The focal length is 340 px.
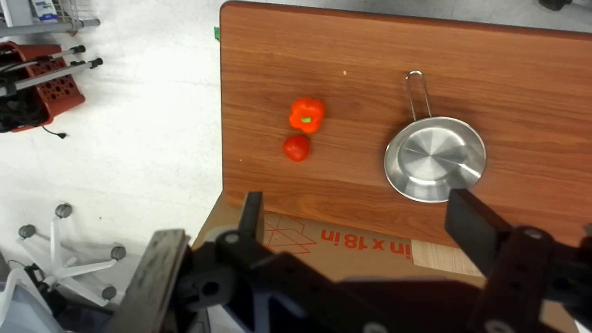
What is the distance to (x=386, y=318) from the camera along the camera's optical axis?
7.2cm

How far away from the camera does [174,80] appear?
4.380 ft

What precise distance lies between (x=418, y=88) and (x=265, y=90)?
0.734 ft

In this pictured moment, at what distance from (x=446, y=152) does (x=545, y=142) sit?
0.129m

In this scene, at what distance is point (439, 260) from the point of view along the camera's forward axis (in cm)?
57.0

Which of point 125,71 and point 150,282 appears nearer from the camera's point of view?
point 150,282

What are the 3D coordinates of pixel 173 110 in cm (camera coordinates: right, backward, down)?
(-50.2, -140.0, -23.0)

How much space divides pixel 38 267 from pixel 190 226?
1057 mm

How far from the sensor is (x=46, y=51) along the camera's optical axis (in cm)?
128.1

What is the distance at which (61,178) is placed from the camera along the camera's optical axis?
5.729 feet

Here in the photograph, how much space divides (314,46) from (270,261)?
1.410ft

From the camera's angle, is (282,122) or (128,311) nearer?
(128,311)

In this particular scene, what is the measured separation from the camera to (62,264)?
6.167ft

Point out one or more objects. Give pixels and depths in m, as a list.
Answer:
- pepper [307,113]: 0.456 m
- shiny round pan [432,157]: 0.503 m

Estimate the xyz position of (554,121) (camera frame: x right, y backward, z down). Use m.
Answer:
(0.347, -0.454, -0.060)

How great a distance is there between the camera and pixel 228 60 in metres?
0.512

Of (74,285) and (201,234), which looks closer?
(201,234)

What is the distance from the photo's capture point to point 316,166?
55.9cm
